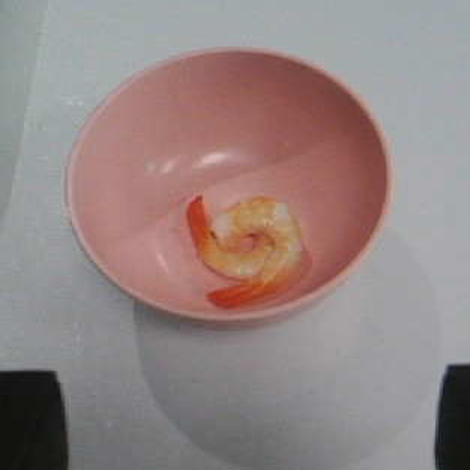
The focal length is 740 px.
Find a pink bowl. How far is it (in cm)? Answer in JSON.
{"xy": [225, 125], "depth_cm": 35.9}
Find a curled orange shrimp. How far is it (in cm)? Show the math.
Position in the image: (251, 245)
Edge pixels: (198, 256), (300, 229)
Size in the image = √((300 − 198)² + (256 − 229)²) = 106 px
Actual size ≈ 4.9 cm
Distance from the camera = focal length × actual size ÷ size in the image = 740 × 4.9 ÷ 106 = 34.2 cm
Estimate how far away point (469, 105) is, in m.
0.393
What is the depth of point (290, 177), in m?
0.356
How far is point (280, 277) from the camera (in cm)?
33.0
